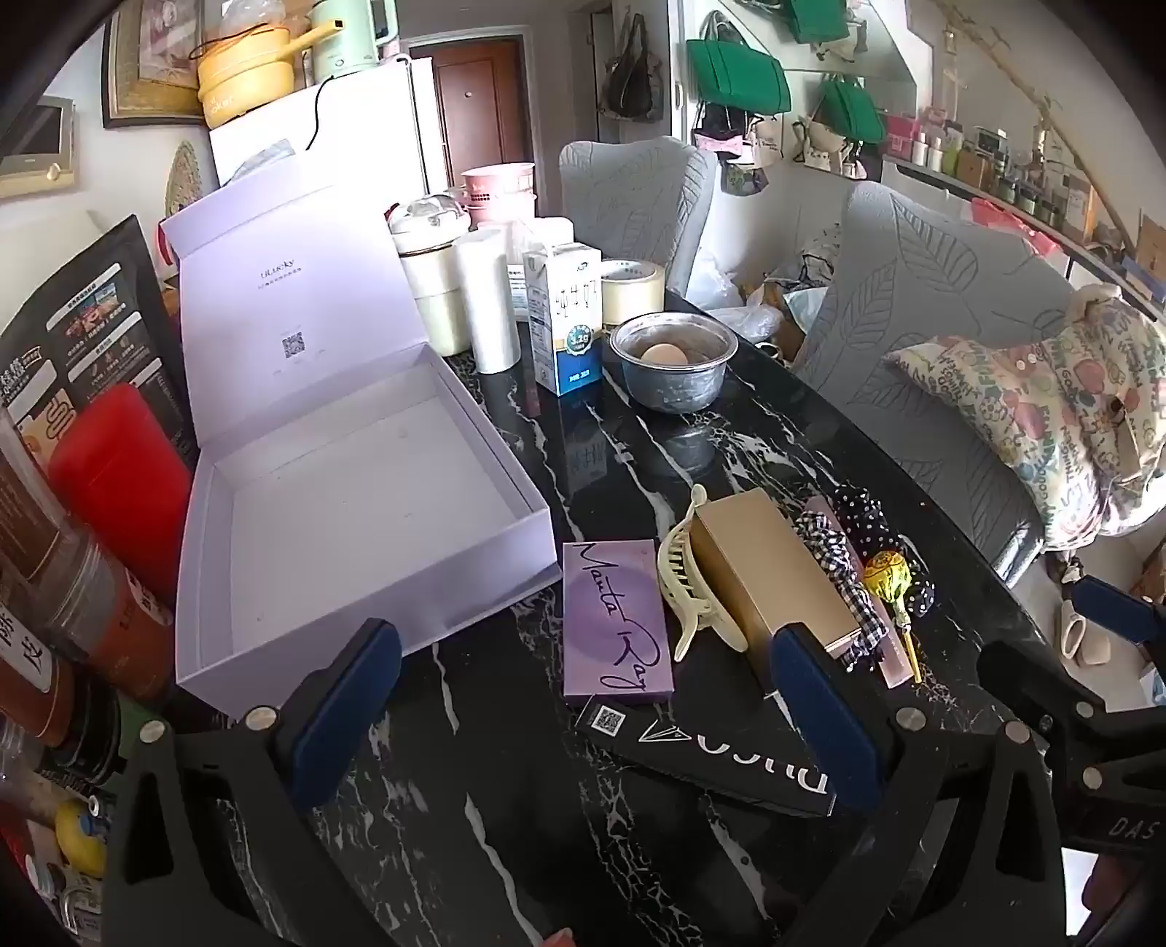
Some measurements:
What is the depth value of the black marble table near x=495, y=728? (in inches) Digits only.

7.5

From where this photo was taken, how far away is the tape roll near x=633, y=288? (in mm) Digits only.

437

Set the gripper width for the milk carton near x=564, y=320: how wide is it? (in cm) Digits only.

5.8

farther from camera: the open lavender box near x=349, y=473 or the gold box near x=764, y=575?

open lavender box

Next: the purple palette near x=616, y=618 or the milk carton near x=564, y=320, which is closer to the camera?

purple palette

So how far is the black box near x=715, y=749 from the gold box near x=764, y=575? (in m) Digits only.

0.085

